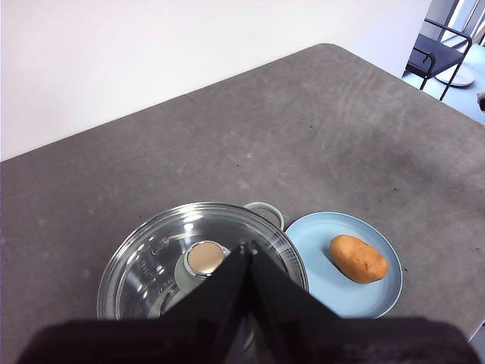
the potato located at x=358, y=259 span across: 2.3 inches
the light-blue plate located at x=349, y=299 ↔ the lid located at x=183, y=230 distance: 11.2 inches
